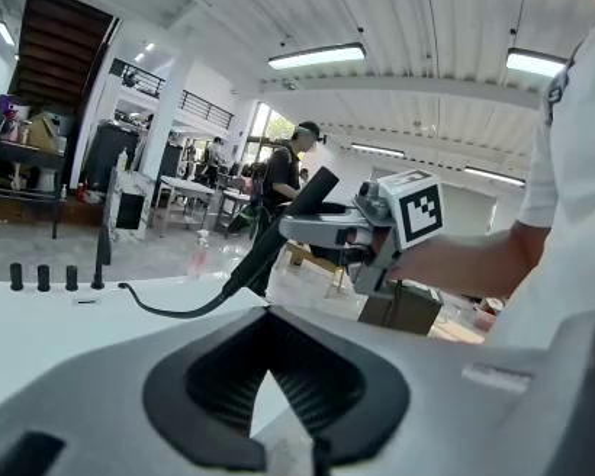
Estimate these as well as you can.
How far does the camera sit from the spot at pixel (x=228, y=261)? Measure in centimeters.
Roughly 285.0 centimeters from the viewpoint.
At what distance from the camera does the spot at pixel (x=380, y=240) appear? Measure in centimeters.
Maybe 25.3 centimeters.
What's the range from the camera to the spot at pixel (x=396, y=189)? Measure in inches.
Its depth is about 9.2 inches.
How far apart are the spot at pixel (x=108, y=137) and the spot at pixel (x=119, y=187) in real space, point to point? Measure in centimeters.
Around 88.6 centimeters, point to point.
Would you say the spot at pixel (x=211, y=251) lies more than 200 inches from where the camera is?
No
